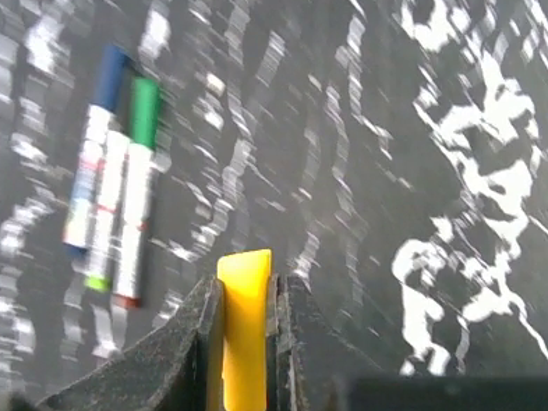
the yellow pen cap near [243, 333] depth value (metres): 0.143
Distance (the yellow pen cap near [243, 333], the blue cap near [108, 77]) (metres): 0.302
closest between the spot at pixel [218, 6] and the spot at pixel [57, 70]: spot at pixel [218, 6]
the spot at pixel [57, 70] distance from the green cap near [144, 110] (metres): 0.113
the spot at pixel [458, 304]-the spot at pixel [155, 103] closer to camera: spot at pixel [458, 304]
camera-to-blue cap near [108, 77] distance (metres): 0.403
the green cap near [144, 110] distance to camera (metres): 0.378
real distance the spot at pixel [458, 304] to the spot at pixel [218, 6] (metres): 0.225
